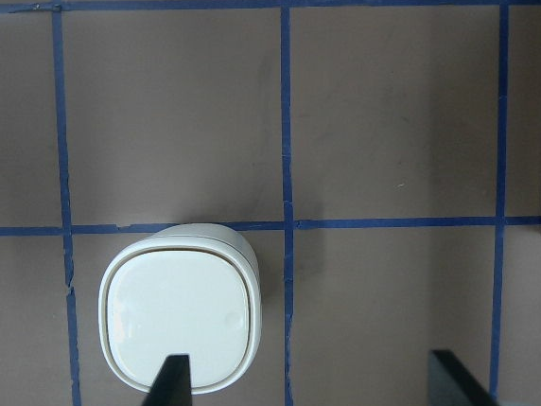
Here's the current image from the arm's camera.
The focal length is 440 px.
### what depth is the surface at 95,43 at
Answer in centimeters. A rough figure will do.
47 cm.

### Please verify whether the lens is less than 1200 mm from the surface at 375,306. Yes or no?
Yes.

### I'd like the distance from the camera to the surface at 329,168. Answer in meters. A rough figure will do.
0.48 m.

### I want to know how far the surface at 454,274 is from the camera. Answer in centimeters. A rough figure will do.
49 cm.

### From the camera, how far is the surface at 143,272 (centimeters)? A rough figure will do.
35 cm.

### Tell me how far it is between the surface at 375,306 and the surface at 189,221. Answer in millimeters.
231 mm.

